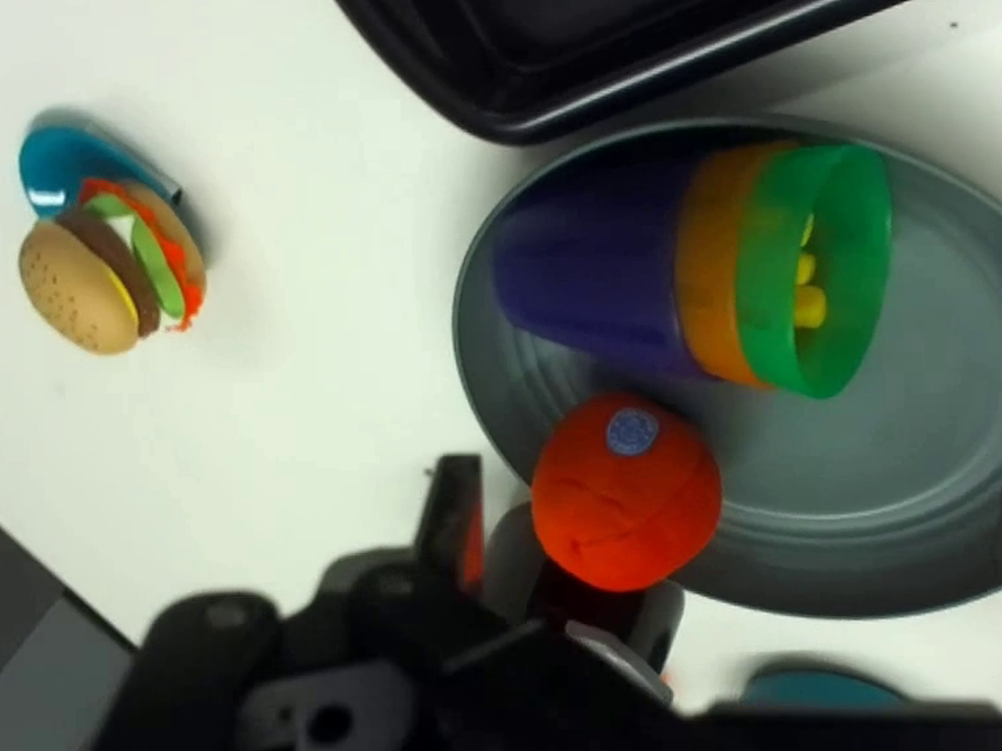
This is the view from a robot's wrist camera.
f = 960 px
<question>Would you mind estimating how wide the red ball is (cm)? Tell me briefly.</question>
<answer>From the image, the width of the red ball is estimated at 7.8 cm.</answer>
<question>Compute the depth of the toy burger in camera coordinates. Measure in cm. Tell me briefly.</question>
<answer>The distance between the lens and the toy burger is 42.8 cm.</answer>
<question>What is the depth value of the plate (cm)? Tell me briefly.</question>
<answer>From where the picture was taken, the plate is about 34.5 cm away.</answer>
